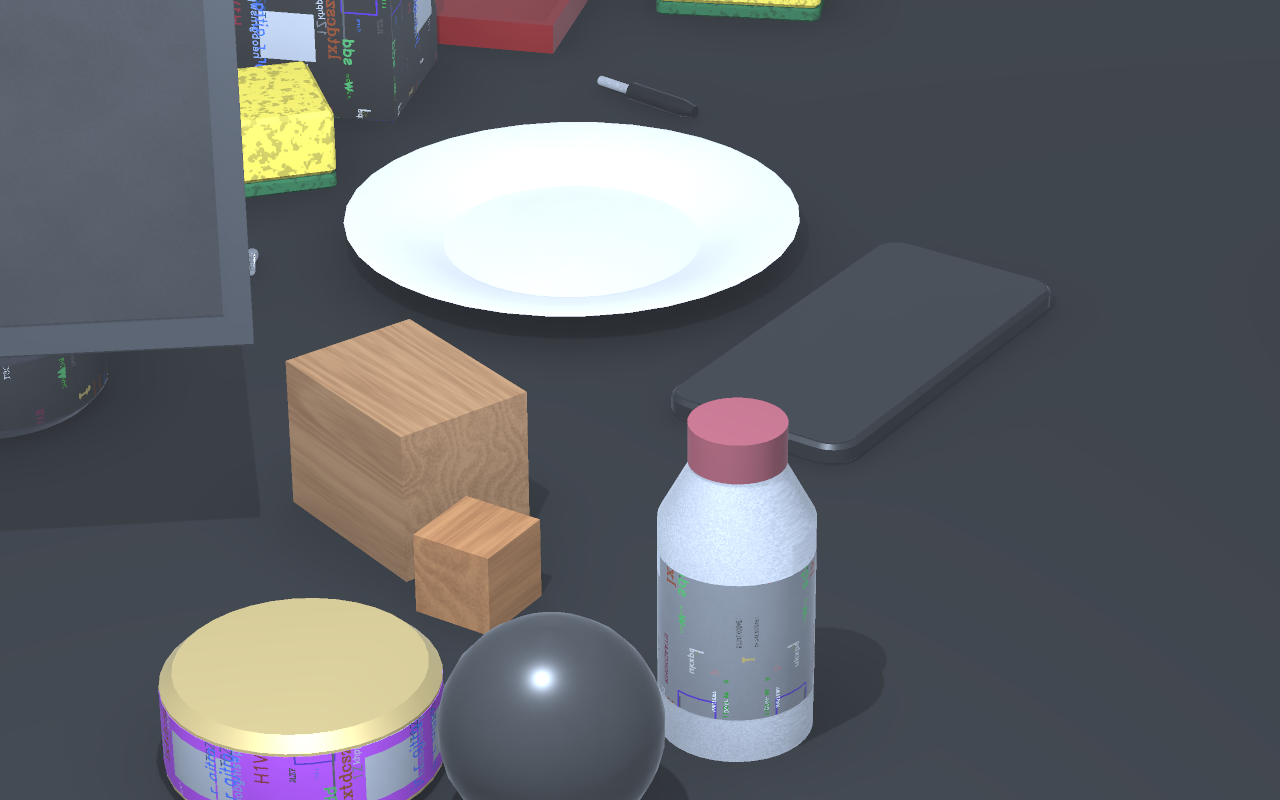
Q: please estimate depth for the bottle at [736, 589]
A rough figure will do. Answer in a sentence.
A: The camera depth at the bottle at [736, 589] is 110 centimetres.
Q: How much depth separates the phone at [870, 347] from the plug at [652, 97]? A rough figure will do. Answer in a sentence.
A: The distance from the camera to the plug at [652, 97] exceeds that to the phone at [870, 347] by 21 centimetres.
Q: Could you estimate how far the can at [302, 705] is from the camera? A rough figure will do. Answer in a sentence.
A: The can at [302, 705] has a depth from the camera of 110 centimetres.
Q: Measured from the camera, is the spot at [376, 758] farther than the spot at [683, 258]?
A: No
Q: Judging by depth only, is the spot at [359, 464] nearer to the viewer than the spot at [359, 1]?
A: Yes
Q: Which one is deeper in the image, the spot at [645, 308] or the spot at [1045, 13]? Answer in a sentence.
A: When the spot at [1045, 13] and the spot at [645, 308] are compared by camera distance, the farther is the spot at [1045, 13].
